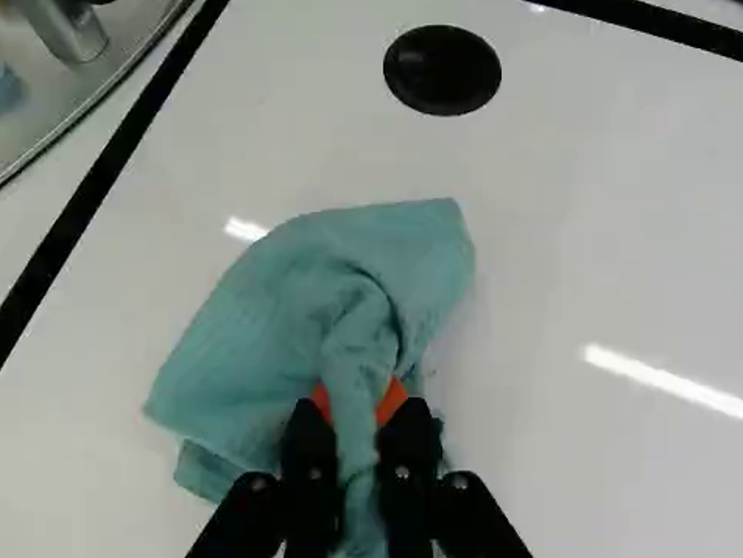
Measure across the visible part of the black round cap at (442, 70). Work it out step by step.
True span ≈ 8.9 cm
Opposite edges: (383, 70), (500, 70)
Span in the image = 500 − 383 = 117 px
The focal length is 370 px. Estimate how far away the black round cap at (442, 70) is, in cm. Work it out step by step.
Distance = focal length × true span / span in the image = 370 × 8.9 / 117 = 28.1 cm
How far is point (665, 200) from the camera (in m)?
0.250
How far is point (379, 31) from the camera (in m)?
0.293
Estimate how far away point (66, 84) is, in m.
0.334
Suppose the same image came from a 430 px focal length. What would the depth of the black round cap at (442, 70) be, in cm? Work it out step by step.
Distance = focal length × true span / span in the image = 430 × 8.9 / 117 = 32.7 cm
